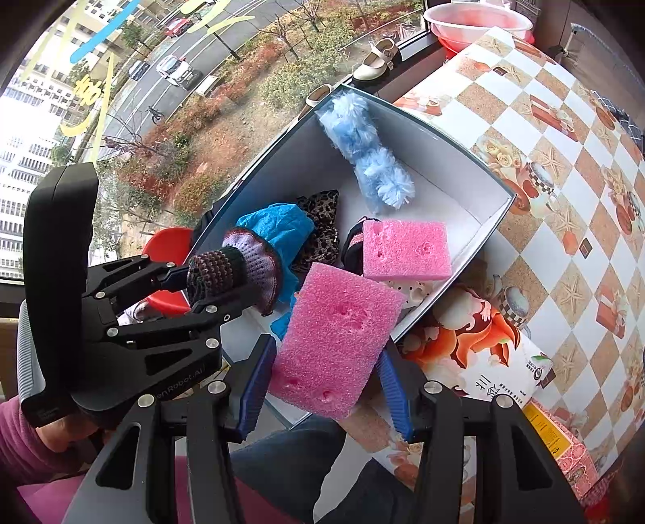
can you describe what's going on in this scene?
a black gripper with blue-edged jaws is reaching toward a pink sponge at an open white box that also holds a fluffy blue thing and some bunched-up fabric. the box sits between a table with a checkered, food-and-starfish patterned cover and a window. outside, far below, there's a road with cars and some bushes.

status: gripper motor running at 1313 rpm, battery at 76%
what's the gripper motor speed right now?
1313 rpm

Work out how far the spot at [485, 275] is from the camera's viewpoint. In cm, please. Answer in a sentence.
The z-distance from the camera to the spot at [485, 275] is 24.3 cm.

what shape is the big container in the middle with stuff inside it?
rectangular, like an open box

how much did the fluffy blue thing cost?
i can't tell its price from a photo.

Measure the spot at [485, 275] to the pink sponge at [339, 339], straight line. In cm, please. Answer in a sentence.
Taking depth into account, the spot at [485, 275] and the pink sponge at [339, 339] are 22.5 cm apart.

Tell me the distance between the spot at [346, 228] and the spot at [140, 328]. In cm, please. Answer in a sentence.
The 3D distance between the spot at [346, 228] and the spot at [140, 328] comes to 24.3 cm.

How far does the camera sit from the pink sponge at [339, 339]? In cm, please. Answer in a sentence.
The depth of the pink sponge at [339, 339] is 10.6 cm.

